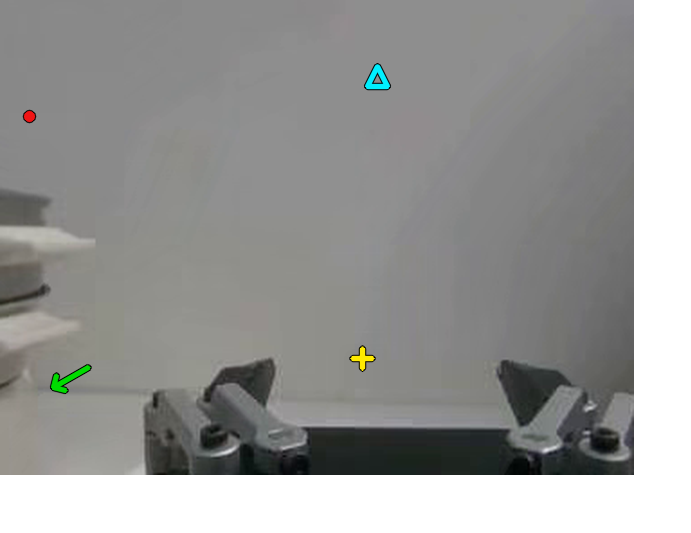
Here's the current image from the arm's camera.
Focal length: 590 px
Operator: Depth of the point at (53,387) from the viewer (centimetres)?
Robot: 73.0 centimetres.
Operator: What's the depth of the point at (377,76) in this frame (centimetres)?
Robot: 71.2 centimetres.
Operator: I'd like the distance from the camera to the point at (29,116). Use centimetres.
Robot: 72.2 centimetres.
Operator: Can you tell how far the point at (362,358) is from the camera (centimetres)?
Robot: 72.9 centimetres.
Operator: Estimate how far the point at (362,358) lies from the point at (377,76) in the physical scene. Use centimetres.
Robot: 34.7 centimetres.
